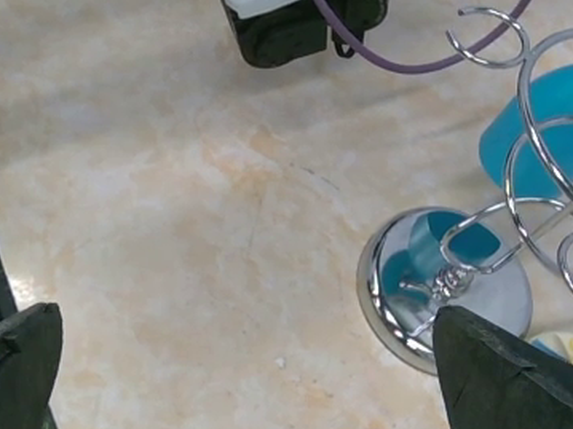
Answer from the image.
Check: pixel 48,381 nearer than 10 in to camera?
yes

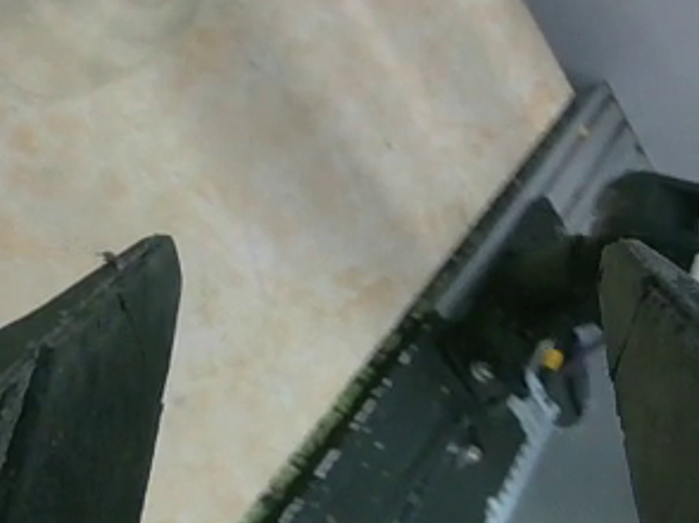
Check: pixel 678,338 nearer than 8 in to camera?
yes

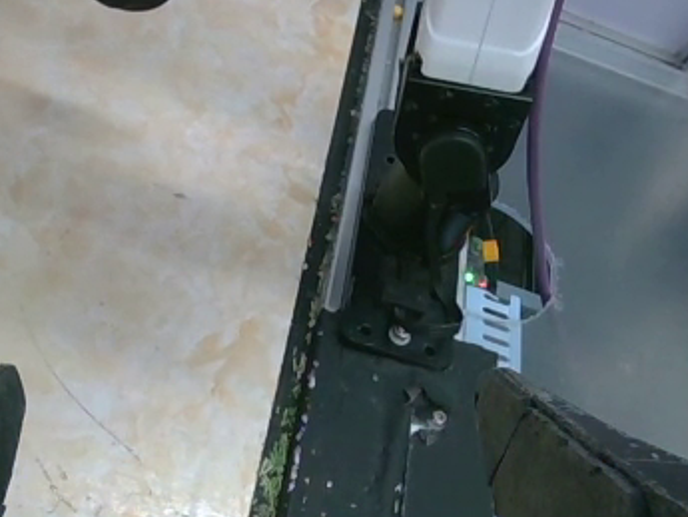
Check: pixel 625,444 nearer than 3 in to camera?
no

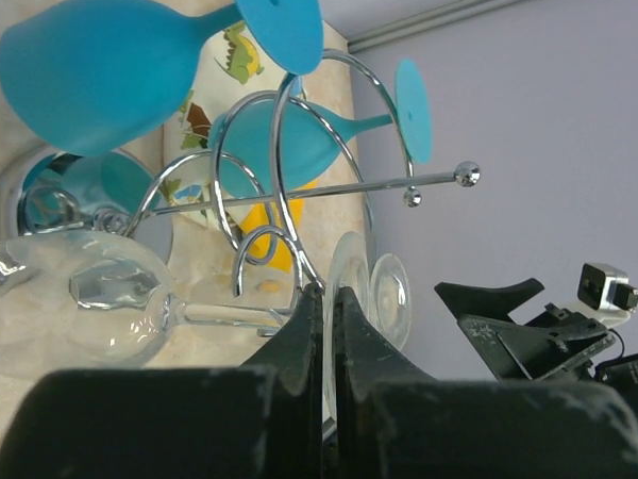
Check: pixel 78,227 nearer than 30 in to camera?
yes

